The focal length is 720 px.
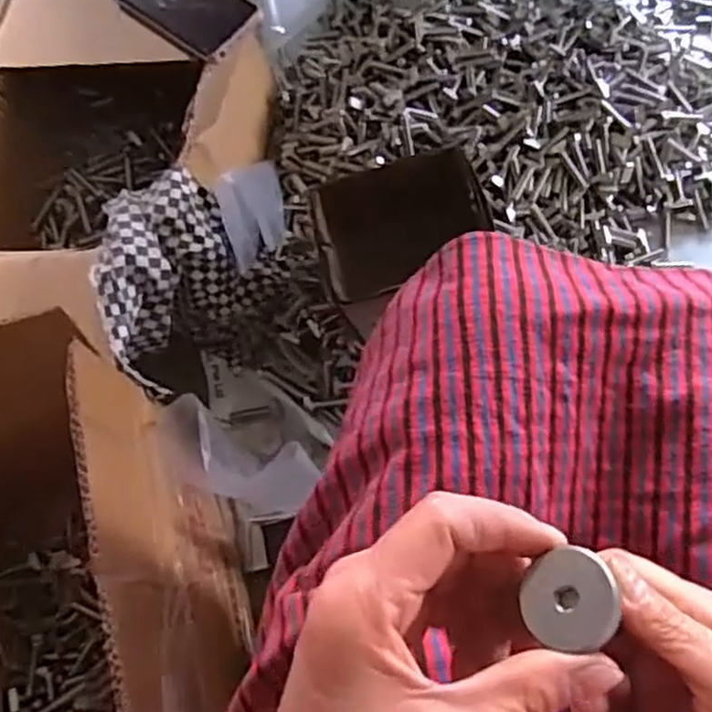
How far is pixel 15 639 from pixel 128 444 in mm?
255

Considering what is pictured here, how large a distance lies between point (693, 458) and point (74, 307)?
0.574 m

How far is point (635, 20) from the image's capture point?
2.763 ft

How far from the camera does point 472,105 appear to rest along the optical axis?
78.4 cm

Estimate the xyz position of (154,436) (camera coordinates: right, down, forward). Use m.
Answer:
(-0.157, 0.065, 0.626)

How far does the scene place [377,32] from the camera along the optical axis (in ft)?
2.889

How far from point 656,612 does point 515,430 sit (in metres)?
0.109

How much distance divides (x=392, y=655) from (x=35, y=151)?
0.823 meters

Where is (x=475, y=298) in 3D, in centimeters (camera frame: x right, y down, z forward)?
(6.2, -2.9, 35.7)

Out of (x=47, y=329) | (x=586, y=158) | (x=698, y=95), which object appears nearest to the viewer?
(x=47, y=329)

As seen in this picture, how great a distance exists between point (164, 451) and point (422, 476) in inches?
13.57

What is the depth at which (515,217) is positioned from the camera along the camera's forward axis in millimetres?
730

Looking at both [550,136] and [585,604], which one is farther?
[550,136]

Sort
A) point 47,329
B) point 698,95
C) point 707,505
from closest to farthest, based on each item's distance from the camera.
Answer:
point 707,505, point 47,329, point 698,95

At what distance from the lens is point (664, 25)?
0.866 metres

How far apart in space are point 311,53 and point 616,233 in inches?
18.64

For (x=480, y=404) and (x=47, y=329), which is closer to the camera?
(x=480, y=404)

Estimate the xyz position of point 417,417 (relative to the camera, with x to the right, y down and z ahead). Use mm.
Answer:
(32, 29, 347)

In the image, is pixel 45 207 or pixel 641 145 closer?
pixel 641 145

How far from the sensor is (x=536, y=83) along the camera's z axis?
792 millimetres

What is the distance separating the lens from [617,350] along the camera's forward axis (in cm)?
35.6

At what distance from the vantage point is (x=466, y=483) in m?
0.333

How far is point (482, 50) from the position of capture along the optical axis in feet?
2.689
